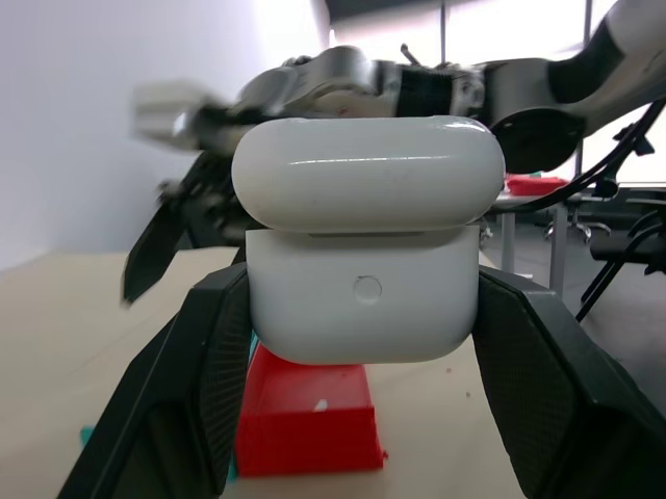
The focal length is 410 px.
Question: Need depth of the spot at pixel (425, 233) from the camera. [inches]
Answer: Maybe 3.3 inches.

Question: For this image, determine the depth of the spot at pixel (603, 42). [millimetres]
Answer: 243 millimetres from the camera.

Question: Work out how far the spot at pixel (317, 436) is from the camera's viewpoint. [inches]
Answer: Approximately 8.9 inches.

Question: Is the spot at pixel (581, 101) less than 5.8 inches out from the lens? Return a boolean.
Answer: False

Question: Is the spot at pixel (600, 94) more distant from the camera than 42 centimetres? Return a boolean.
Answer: False

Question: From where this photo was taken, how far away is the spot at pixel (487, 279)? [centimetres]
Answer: Roughly 8.9 centimetres from the viewpoint.

